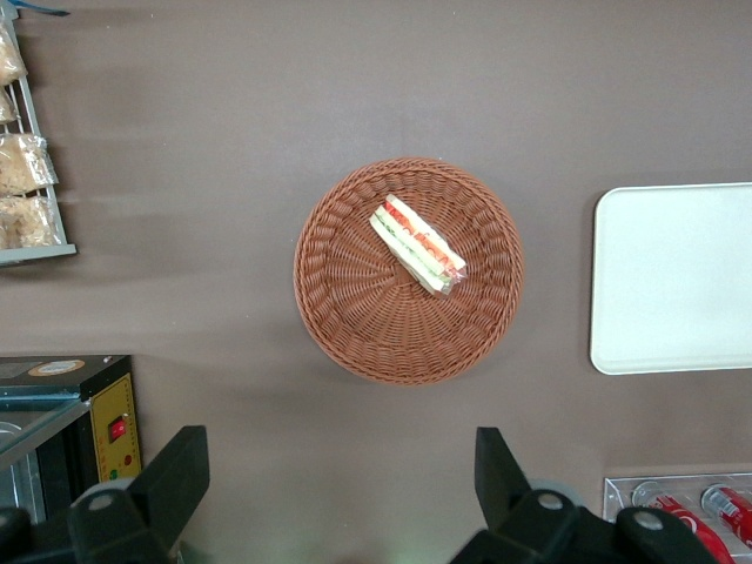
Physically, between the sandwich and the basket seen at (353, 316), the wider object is the basket.
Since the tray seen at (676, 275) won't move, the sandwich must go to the right in the image to meet it.
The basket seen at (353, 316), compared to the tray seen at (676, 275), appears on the left side in the image.
